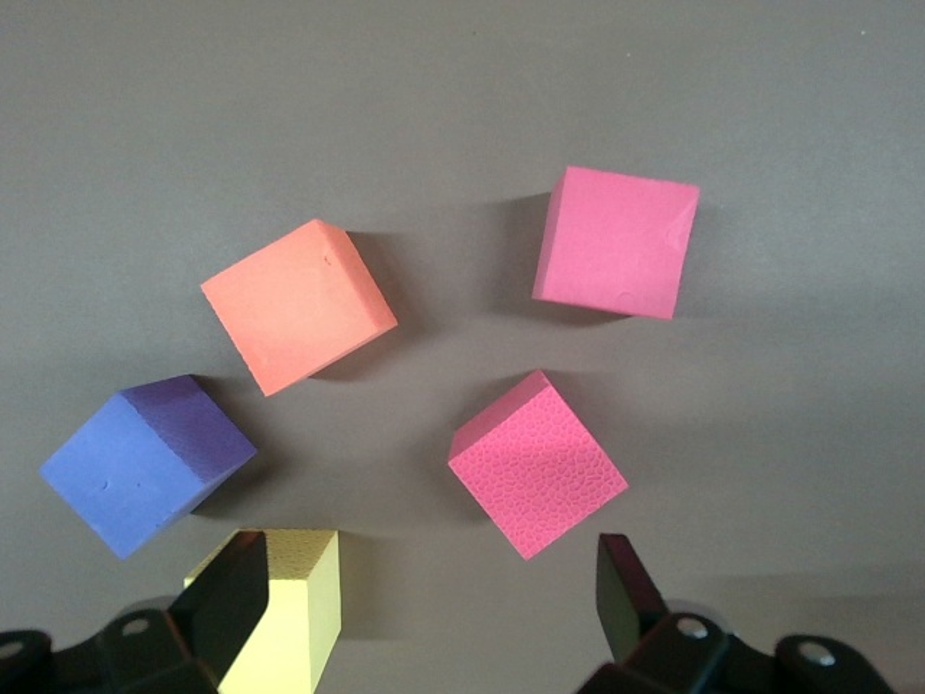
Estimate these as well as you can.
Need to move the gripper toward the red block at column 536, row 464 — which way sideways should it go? Right.
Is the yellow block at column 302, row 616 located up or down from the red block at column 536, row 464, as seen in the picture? Down.
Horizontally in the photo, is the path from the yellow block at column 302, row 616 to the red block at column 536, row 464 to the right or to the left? Right.
